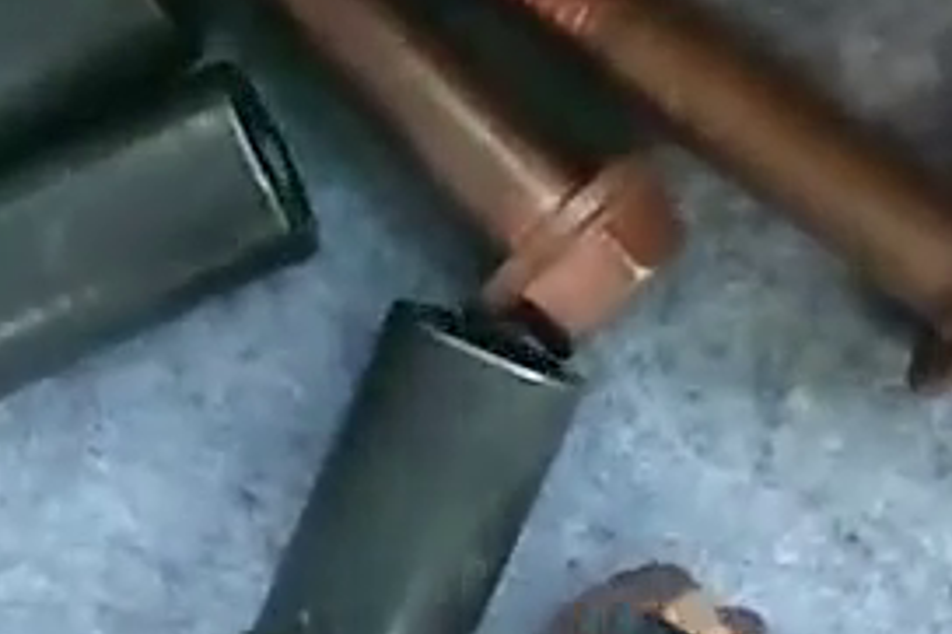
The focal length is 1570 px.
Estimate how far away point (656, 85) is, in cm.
13.5
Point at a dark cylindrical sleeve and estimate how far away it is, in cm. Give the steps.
Position in the image: (421, 502)
Edge pixels: (321, 473), (510, 556)
Size in the image = √((510 − 321)² + (556 − 473)²) = 206 px
Physical size ≈ 1.8 cm
Distance = focal length × physical size / size in the image = 1570 × 1.8 / 206 = 13.7 cm
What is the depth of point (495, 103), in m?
0.14
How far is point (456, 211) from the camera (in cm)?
13.9
